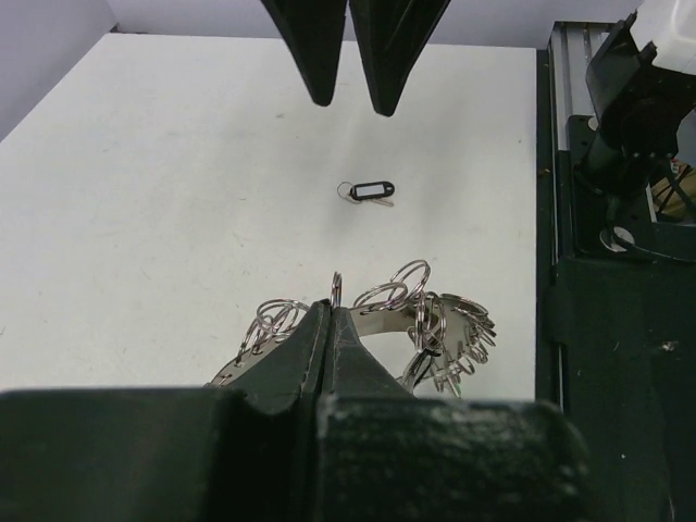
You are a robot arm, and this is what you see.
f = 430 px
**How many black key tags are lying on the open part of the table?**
There is one black key tag.

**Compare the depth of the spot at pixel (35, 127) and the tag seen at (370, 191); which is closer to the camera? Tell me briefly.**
Looks like the tag seen at (370, 191).

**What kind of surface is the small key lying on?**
A white tabletop

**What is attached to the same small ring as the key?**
A black key tag with a white label

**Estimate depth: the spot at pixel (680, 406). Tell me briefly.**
It's 31.7 centimetres away.

